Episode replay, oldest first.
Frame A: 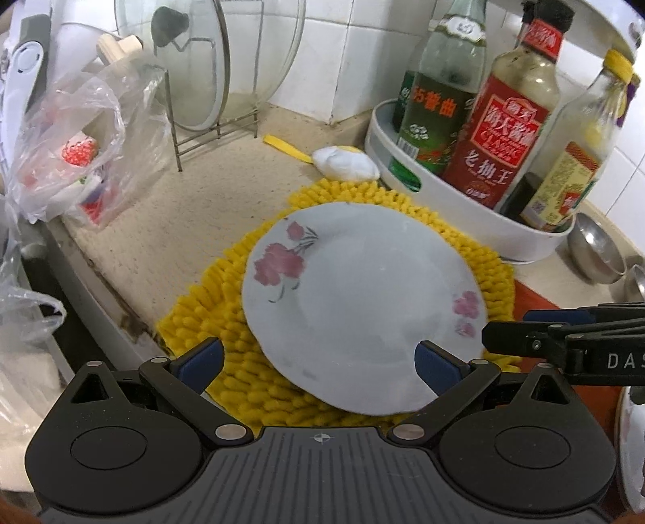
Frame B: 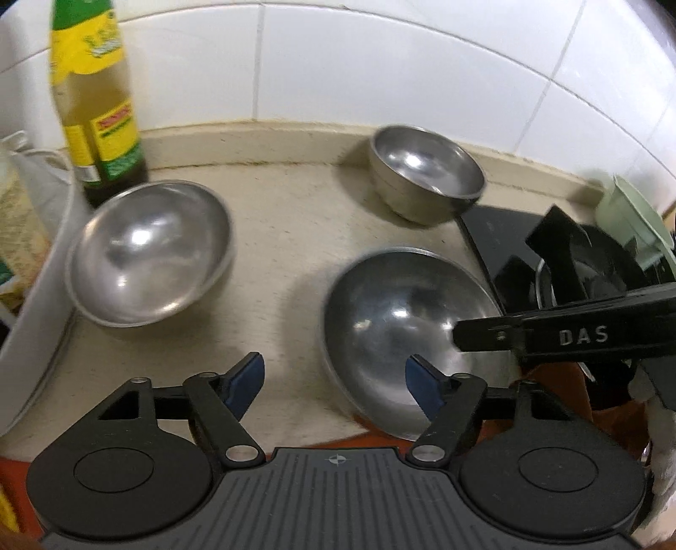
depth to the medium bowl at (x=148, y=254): 201 millimetres
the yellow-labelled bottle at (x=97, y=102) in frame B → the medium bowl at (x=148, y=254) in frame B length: 132 millimetres
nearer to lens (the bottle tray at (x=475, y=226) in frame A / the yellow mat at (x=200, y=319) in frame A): the yellow mat
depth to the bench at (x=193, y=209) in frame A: 272 millimetres
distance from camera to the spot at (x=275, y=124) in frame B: 284 millimetres
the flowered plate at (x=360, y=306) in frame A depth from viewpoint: 204 millimetres
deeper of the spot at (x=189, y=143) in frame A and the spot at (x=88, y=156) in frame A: the spot at (x=189, y=143) in frame A
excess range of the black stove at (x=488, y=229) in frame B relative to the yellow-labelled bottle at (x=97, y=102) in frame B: 150 millimetres
